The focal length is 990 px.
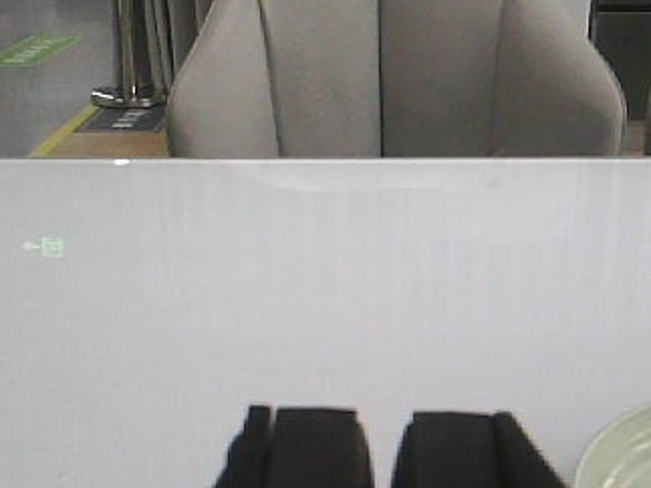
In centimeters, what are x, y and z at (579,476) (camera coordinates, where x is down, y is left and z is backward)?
(9.1, -9.9, -38.1)

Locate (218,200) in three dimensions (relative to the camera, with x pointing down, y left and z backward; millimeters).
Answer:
(-34, 83, -776)

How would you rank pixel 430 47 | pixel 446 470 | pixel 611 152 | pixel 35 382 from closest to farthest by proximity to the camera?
pixel 446 470 → pixel 35 382 → pixel 611 152 → pixel 430 47

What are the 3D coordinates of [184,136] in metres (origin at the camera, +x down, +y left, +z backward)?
(-0.109, 0.143, -1.014)

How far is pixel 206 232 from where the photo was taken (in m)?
0.717

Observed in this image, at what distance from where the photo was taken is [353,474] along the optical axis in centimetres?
9.8

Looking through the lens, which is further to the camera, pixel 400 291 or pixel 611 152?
pixel 611 152

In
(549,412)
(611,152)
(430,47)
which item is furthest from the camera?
(430,47)

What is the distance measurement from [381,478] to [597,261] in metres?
0.286

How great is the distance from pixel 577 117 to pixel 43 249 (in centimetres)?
59.2

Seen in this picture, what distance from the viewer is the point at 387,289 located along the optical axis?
2.040 feet

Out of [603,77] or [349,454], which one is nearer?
[349,454]

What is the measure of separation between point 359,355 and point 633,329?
0.526 feet

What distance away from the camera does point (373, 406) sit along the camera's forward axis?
49.4 cm

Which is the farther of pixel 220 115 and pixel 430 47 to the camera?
pixel 430 47

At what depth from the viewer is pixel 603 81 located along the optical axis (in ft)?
3.385

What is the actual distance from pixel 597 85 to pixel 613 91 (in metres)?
0.018

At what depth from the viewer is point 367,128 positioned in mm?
1140

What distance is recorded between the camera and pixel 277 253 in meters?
0.681

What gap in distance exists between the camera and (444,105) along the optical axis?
1.118m

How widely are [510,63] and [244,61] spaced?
0.290 m

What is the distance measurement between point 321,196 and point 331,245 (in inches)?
3.91

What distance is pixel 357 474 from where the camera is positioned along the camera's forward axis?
0.099 m
